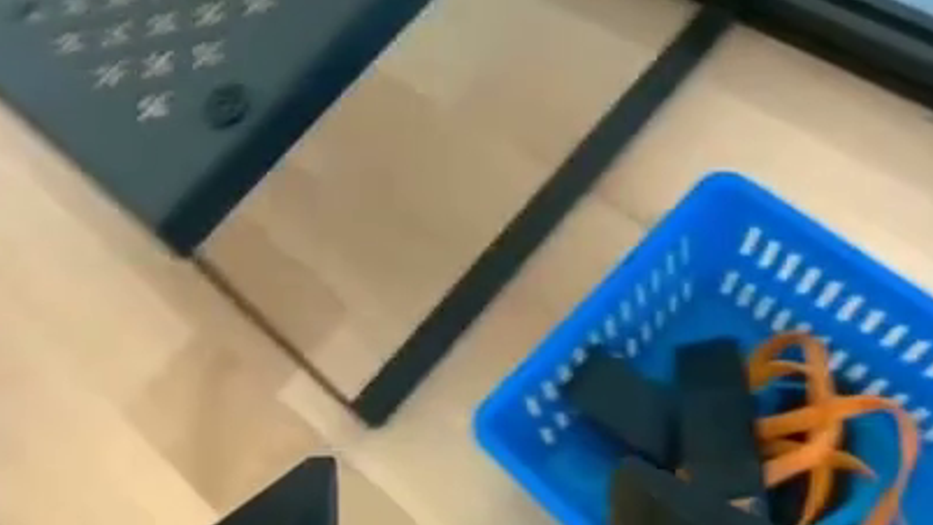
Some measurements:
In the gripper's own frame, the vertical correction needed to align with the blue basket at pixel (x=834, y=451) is 4.7 cm down.
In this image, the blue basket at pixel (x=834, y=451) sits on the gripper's right.
